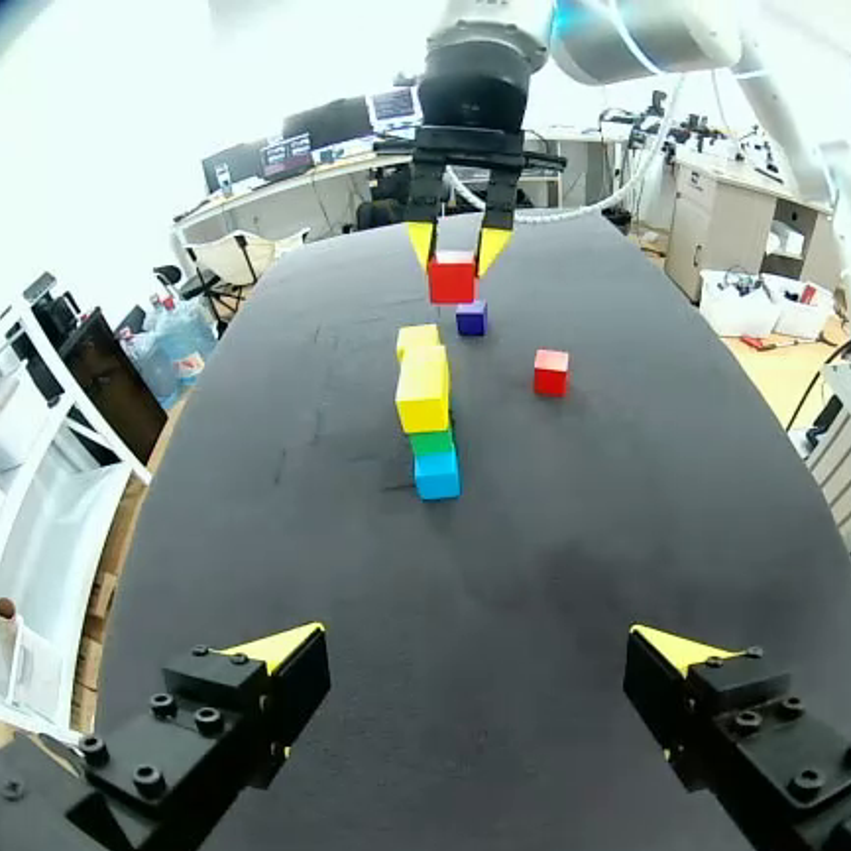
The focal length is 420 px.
Pushing the red cube at (x=453, y=270) to the purple cube at (x=470, y=315) moves it, in depth from the camera, farther
toward the purple cube at (x=470, y=315), the camera-relative depth direction for the yellow cube at (x=423, y=394): farther
